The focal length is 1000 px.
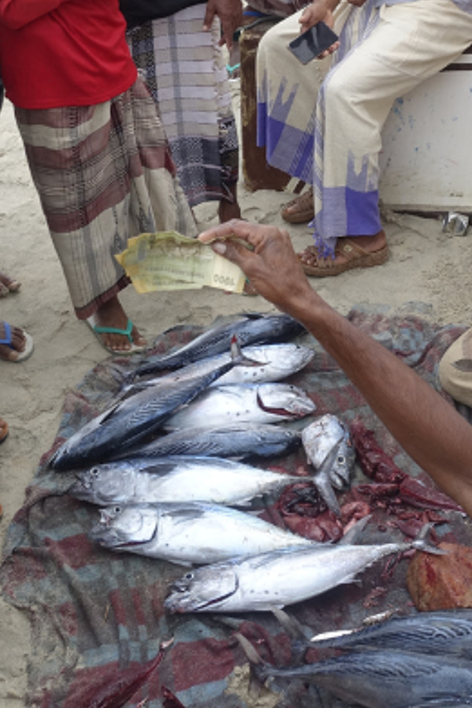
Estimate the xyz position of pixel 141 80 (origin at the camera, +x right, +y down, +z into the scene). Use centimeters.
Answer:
(-37, -107, 382)

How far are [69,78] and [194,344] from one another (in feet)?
3.57

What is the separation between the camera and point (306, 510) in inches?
126

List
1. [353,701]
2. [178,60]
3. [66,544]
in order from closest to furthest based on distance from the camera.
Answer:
[353,701] < [66,544] < [178,60]

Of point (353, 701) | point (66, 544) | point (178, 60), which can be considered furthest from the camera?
point (178, 60)

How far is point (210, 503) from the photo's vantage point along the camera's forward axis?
10.3 ft

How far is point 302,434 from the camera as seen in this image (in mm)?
3401

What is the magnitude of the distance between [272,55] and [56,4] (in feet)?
4.55

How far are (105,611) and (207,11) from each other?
225cm

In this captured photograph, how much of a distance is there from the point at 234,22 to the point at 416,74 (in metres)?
0.78

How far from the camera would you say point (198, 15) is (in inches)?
151

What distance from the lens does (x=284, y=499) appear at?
3221mm

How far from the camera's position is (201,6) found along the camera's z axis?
151 inches

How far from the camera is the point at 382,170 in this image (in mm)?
4433

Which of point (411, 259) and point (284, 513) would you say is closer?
point (284, 513)

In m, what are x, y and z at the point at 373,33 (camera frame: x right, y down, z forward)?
(0.57, -1.32, 3.98)

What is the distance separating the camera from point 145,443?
342 centimetres

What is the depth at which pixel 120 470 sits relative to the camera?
3.22 m

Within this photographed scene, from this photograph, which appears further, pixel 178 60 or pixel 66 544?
pixel 178 60

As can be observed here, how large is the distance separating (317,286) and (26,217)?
1.51m

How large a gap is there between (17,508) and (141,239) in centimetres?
101

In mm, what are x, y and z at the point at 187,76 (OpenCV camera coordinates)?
(-198, -1123, 3950)

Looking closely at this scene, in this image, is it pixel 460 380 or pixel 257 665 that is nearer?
pixel 257 665
